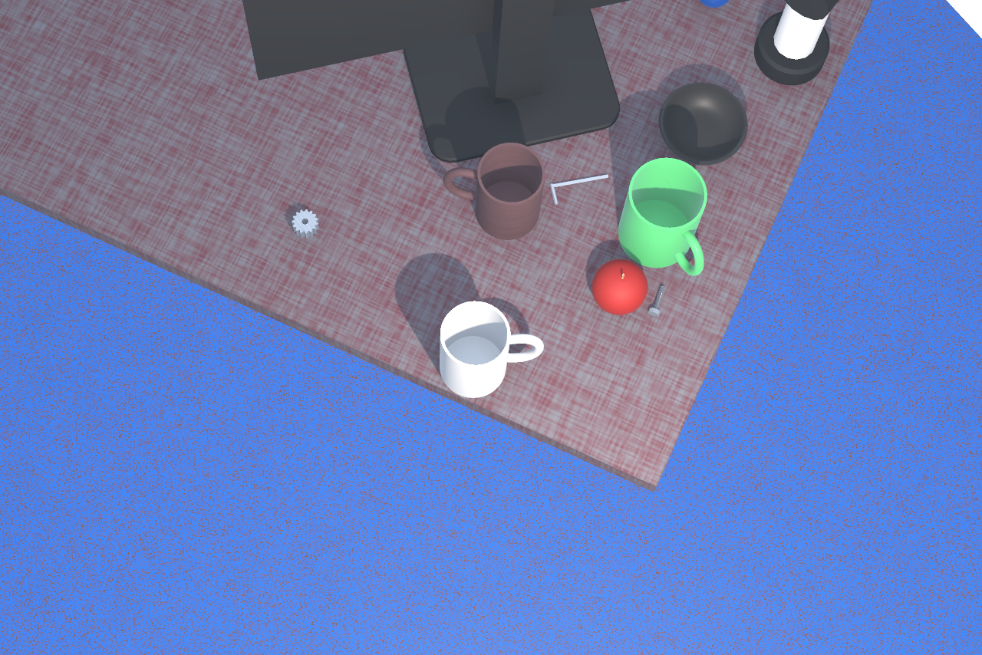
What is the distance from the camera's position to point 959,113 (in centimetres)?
286.2

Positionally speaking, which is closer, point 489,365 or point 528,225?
point 489,365

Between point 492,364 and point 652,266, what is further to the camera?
point 652,266

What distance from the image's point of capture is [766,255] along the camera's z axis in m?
2.771

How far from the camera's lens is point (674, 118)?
199.5 centimetres

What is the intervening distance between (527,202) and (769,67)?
34.8 cm

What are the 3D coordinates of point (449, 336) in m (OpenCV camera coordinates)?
(-0.043, 0.009, 1.871)

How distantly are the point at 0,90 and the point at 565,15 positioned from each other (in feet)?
2.098

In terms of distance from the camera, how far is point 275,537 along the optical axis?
8.537 feet

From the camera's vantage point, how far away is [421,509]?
2623mm

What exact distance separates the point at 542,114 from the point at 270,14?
0.381m

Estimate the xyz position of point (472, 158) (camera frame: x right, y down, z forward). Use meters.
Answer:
(-0.020, -0.188, 1.975)

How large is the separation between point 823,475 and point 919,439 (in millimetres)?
159

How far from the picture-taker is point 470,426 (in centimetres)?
266.6

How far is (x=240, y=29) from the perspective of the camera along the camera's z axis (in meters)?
2.020

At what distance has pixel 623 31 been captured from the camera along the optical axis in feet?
6.679
